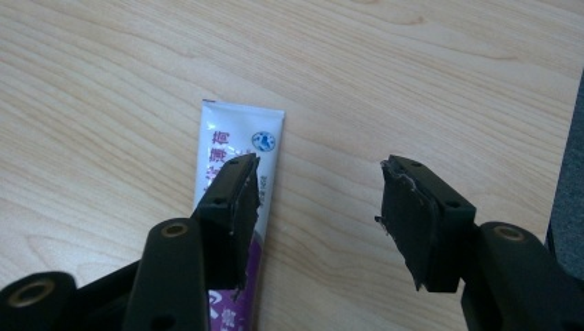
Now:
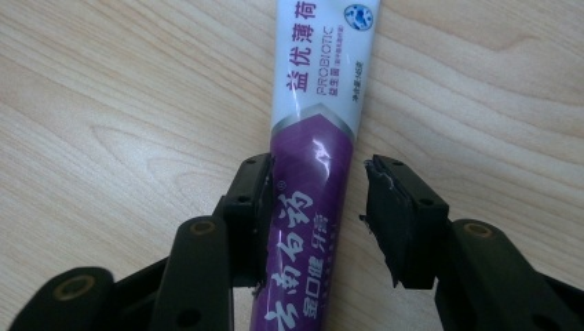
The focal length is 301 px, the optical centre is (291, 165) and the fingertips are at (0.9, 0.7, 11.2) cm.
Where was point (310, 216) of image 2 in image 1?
[219, 311]
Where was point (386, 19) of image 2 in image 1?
[287, 140]
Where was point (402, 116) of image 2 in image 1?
[305, 215]
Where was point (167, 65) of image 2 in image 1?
[107, 180]
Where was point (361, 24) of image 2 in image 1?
[265, 146]
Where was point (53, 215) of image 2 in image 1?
out of view
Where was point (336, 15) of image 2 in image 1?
[245, 141]
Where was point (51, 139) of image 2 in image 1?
out of view
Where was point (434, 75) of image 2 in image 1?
[328, 182]
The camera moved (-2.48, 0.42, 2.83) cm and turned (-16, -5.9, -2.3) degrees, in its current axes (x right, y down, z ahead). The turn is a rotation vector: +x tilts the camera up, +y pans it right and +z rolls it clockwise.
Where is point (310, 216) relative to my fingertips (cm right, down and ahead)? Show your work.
Match in image 1: (219, 311)
Lens distortion: small
Without the rotation = (219, 311) rotated by (16, 5.9, 2.3) degrees = (252, 214)
Disparity in x = 252 - 310 = -58 px
Pixels from centre = 252 - 291 = -39 px
Depth = (focal length · move right - pixels from centre · move ahead) / disparity = (301 · (-2.48) - (-39) · 2.83) / (-58) = (-746.48 - (-110.37)) / (-58) = -636.11 / (-58) = 11.0 cm
Right of the camera = (x - centre x) · depth / focal length = (310 - 291) · 11.0 / 301 = 0.7 cm
Down from the camera = (y - centre y) · depth / focal length = (216 - 165) · 11.0 / 301 = 1.9 cm
Offset = (right, down, depth) - fingertips = (0.7, 1.9, 11.0) - (0.9, 0.7, 11.2) = (-0.2, 1.2, -0.2) cm
Would the fingertips close on that exact spot? maybe
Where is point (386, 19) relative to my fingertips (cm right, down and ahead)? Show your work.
Match in image 1: (287, 140)
Lens distortion: small
Without the rotation = (287, 140) rotated by (16, 5.9, 2.3) degrees = (322, 51)
Disparity in x = 322 - 386 = -64 px
Pixels from centre = 322 - 291 = 31 px
Depth = (focal length · move right - pixels from centre · move ahead) / disparity = (301 · (-2.48) - 31 · 2.83) / (-64) = (-746.48 - 87.73) / (-64) = -834.21 / (-64) = 13.0 cm
Right of the camera = (x - centre x) · depth / focal length = (386 - 291) · 13.0 / 301 = 4.1 cm
Down from the camera = (y - centre y) · depth / focal length = (19 - 165) · 13.0 / 301 = -6.3 cm
Offset = (right, down, depth) - fingertips = (4.1, -6.3, 13.0) - (0.9, 0.7, 11.2) = (3.2, -7.0, 1.8) cm
Would the fingertips close on that exact spot? no
